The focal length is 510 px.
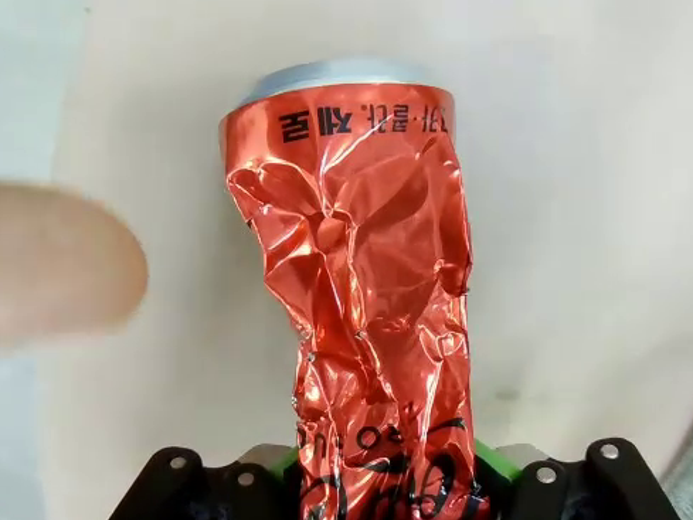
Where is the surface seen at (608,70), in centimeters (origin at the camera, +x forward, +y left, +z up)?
(13.4, -7.8, 5.8)

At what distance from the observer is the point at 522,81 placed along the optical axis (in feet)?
0.445

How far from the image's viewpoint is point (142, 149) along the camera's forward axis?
140 millimetres

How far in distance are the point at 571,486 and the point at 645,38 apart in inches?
5.13

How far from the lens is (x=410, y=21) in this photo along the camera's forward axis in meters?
0.130

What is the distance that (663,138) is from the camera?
141 millimetres

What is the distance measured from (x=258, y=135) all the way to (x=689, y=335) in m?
0.171

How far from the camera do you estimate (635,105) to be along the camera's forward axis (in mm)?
137

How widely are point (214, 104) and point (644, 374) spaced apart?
0.577 ft

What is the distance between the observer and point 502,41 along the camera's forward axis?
0.132 meters

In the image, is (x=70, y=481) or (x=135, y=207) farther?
(x=70, y=481)

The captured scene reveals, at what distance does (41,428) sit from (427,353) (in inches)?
6.48

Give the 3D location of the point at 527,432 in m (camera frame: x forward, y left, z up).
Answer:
(0.176, -0.067, -0.064)

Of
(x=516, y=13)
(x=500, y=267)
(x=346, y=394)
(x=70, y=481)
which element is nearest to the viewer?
(x=346, y=394)

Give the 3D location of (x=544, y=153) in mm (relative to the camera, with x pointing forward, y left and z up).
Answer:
(143, -58, 32)

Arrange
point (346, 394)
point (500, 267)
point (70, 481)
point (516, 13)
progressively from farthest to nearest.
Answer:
point (70, 481) → point (500, 267) → point (516, 13) → point (346, 394)

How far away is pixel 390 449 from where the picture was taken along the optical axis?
0.093 metres

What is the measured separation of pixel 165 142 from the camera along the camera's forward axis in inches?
5.50

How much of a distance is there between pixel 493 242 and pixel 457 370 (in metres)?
0.065

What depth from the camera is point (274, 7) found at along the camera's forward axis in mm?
128

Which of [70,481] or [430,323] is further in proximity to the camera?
[70,481]

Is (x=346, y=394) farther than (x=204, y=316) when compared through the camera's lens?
No

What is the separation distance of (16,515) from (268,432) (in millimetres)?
1809
